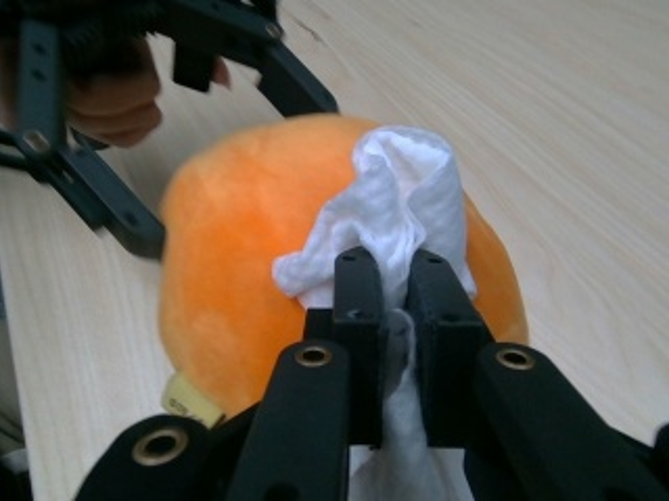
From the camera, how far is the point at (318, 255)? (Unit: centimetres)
10.6
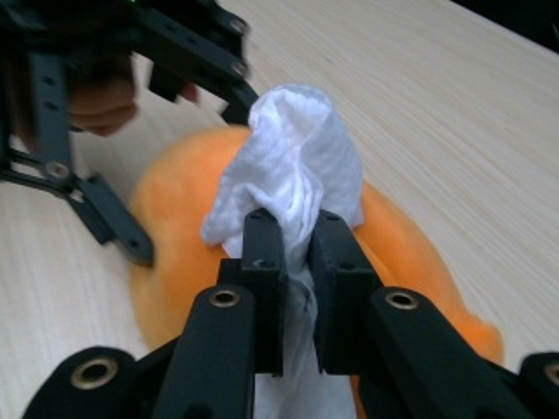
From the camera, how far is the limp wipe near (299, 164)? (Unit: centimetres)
10.1
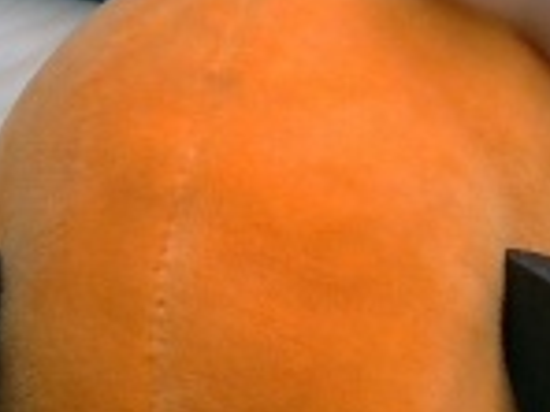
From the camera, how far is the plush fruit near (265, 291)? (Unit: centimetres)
7.8
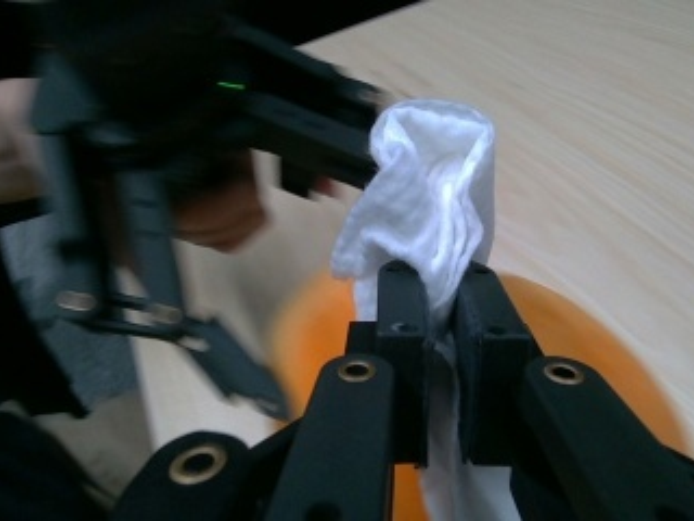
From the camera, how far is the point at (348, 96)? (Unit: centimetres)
16.1
